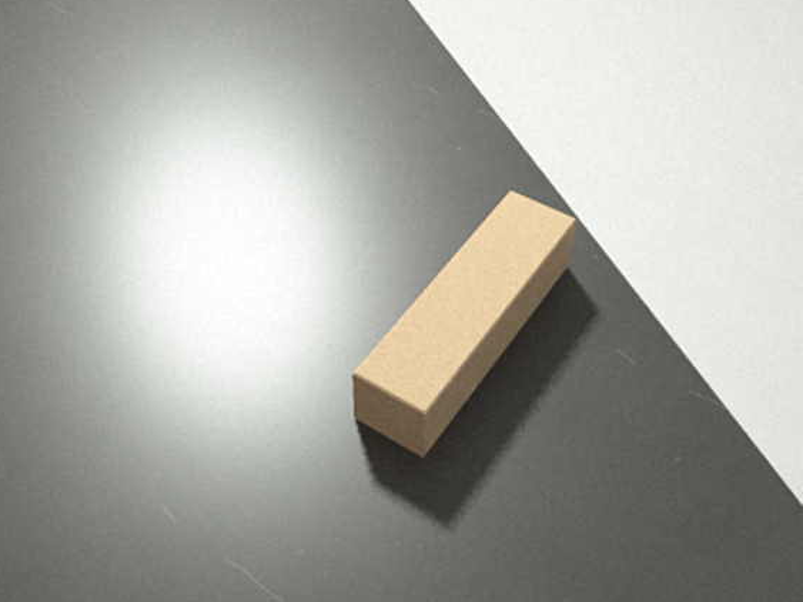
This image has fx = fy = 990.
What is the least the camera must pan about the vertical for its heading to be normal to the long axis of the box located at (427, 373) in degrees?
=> 57 degrees
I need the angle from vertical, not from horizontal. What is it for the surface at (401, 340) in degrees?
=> 90 degrees
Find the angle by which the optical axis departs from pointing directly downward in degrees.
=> 41 degrees
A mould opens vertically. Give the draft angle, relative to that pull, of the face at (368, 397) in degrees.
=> 0 degrees
